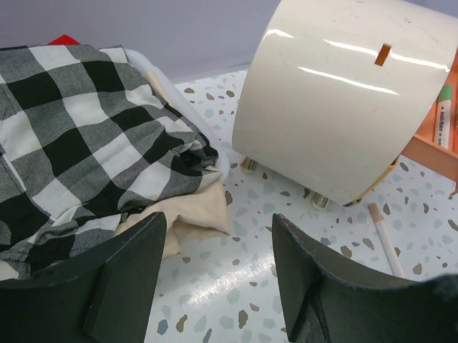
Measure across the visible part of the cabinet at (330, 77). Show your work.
Physical size: about 16.3 cm
Edge pixels: (260, 42), (422, 123)
Size in pixels = sqrt((422 - 260)^2 + (123 - 42)^2) = 181 px
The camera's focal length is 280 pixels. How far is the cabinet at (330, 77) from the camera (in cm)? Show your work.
Depth = focal length * physical size / size in pixels = 280 * 16.3 / 181 = 25.2 cm
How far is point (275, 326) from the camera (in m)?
0.34
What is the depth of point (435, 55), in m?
0.24
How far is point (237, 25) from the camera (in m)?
0.52
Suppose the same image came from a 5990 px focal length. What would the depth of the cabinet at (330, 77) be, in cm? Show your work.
Depth = focal length * physical size / size in pixels = 5990 * 16.3 / 181 = 539.4 cm
